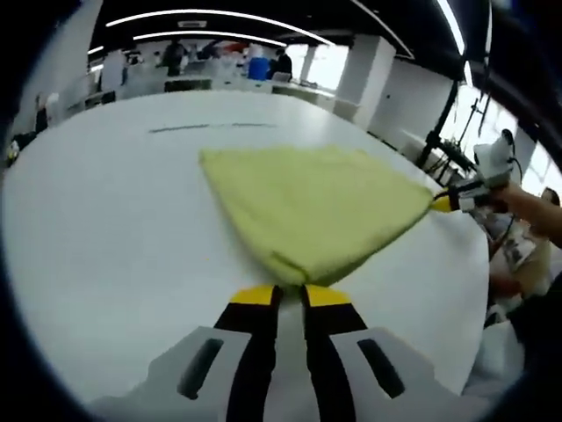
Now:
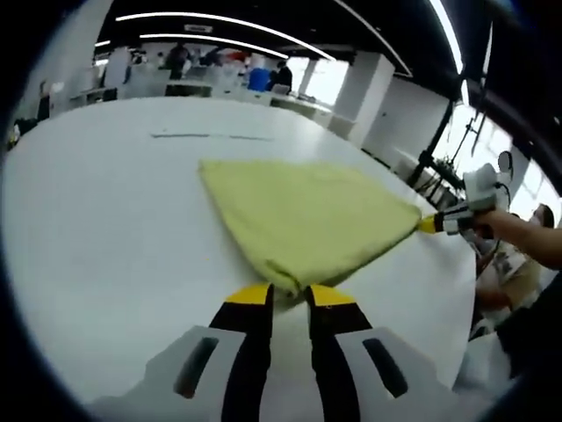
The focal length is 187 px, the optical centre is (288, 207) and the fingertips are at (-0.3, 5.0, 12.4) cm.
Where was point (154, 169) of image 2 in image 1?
[154, 164]
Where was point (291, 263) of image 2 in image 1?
[298, 254]
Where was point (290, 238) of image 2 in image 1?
[298, 226]
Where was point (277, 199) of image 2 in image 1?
[283, 184]
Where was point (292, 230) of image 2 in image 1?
[300, 217]
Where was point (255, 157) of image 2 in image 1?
[258, 144]
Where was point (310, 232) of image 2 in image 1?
[319, 218]
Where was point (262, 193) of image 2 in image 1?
[267, 180]
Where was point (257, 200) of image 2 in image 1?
[262, 187]
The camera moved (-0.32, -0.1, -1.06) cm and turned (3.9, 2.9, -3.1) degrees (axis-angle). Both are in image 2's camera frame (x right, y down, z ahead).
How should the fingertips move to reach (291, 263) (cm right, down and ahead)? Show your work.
Same point in image 1: (298, 254)
Lens distortion: small
Without the rotation = (298, 254) rotated by (-3.9, -2.9, 3.1) degrees = (286, 268)
Parallax in x = 286 - 291 = -5 px, too small to triangulate
Depth: about 14.3 cm
Right of the camera = (x - centre x) * depth / focal length = (291 - 288) * 14.3 / 187 = 0.2 cm
Down from the camera = (y - centre y) * depth / focal length = (263 - 207) * 14.3 / 187 = 4.3 cm
Offset = (right, down, depth) - fingertips = (0.2, 4.3, 14.3) - (-0.3, 5.0, 12.4) = (0.5, -0.7, 1.9) cm
Would the fingertips close on that exact spot? no
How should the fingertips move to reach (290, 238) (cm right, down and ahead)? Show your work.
Same point in image 1: (298, 226)
Lens distortion: small
Without the rotation = (298, 226) rotated by (-3.9, -2.9, 3.1) degrees = (287, 239)
Parallax in x = 287 - 290 = -3 px, too small to triangulate
Depth: about 17.5 cm
Right of the camera = (x - centre x) * depth / focal length = (290 - 288) * 17.5 / 187 = 0.2 cm
Down from the camera = (y - centre y) * depth / focal length = (238 - 207) * 17.5 / 187 = 2.9 cm
Offset = (right, down, depth) - fingertips = (0.2, 2.9, 17.5) - (-0.3, 5.0, 12.4) = (0.5, -2.1, 5.1) cm
Would the fingertips close on that exact spot? no
